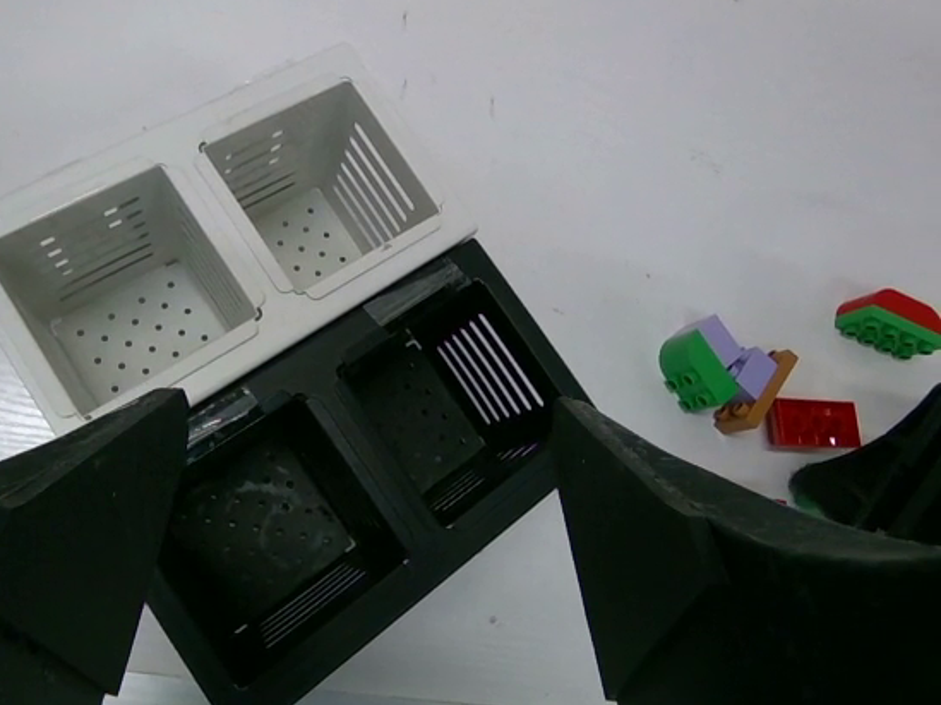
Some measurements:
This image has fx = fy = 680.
### Which direction, right or left, would a camera pan that heads toward the white two-compartment box at column 120, row 237?
left

### Moving the green lego at column 695, row 374 away from the photo's centre by pulling: which side is the puller on, right or left?
right

